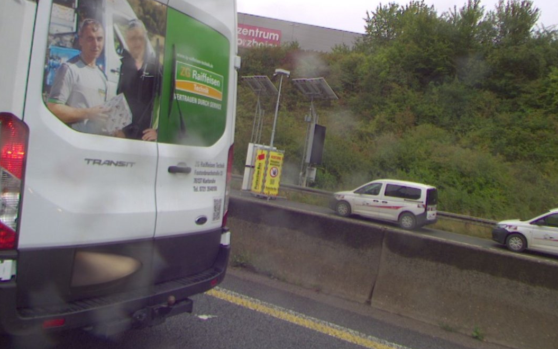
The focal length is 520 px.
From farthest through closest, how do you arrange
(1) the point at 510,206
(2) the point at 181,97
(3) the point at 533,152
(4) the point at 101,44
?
1. (3) the point at 533,152
2. (1) the point at 510,206
3. (2) the point at 181,97
4. (4) the point at 101,44

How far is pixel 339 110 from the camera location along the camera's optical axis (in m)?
38.9

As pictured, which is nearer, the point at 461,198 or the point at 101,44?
the point at 101,44

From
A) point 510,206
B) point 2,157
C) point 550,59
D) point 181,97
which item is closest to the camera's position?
point 2,157

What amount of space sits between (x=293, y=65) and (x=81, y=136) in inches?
1615

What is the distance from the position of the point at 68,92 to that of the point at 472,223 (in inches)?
871

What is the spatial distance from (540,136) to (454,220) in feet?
34.6

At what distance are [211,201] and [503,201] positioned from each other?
24145mm

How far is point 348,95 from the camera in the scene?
3882 centimetres

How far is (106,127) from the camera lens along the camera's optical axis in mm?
2725

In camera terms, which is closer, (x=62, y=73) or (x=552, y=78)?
(x=62, y=73)

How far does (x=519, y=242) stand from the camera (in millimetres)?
18707

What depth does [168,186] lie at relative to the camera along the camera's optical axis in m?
3.14

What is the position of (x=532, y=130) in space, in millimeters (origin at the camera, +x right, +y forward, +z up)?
(14858, 30674, 2480)

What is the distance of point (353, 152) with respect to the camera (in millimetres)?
31176

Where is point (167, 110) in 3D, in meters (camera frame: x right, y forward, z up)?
(-0.66, 3.09, 0.36)

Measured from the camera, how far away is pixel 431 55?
35684mm

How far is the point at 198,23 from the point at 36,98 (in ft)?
4.02

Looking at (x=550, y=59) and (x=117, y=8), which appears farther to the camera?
(x=550, y=59)

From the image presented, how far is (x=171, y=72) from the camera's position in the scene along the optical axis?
3.03 m

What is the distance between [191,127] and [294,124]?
29898 mm

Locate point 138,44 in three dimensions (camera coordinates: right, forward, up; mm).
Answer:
(-775, 2832, 689)

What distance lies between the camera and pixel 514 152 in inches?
1131
